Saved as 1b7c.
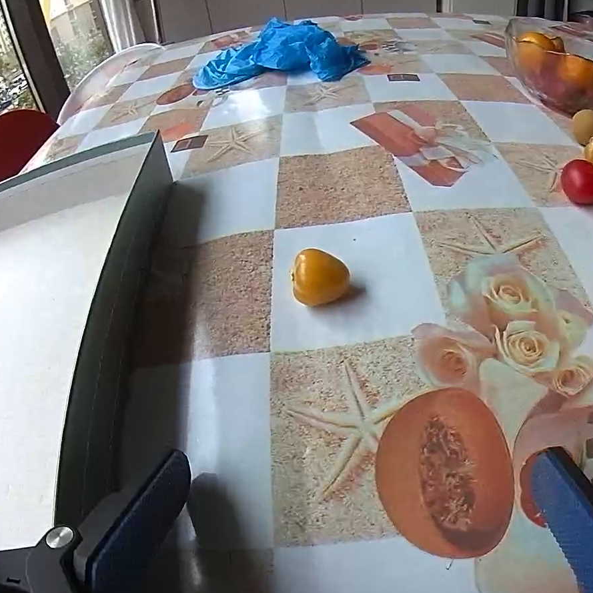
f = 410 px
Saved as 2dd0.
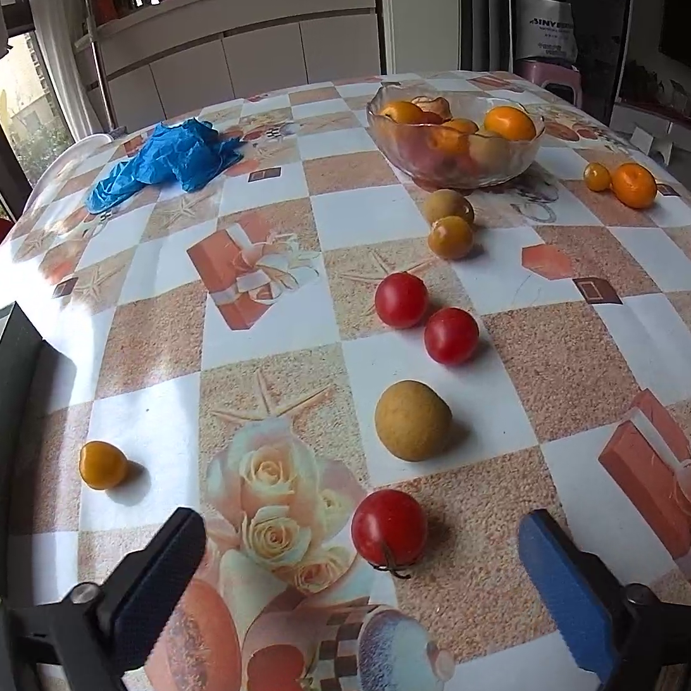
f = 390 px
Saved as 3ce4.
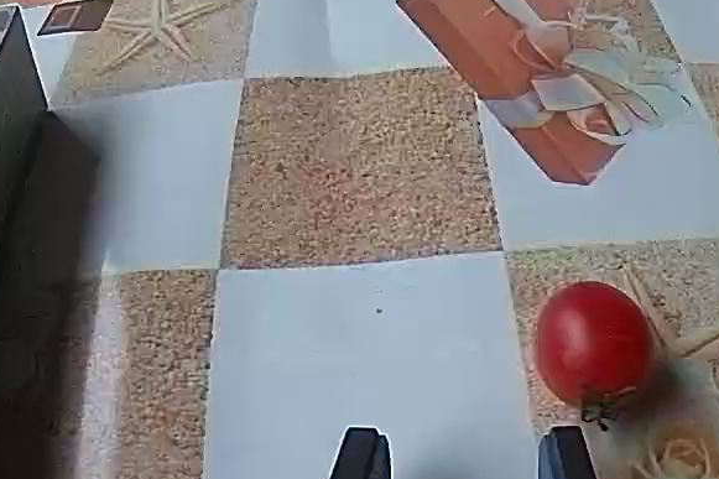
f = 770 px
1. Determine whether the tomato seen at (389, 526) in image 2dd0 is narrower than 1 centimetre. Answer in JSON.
{"result": false}
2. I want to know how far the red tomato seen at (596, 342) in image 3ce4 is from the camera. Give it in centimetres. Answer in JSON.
{"result_cm": 13.2}
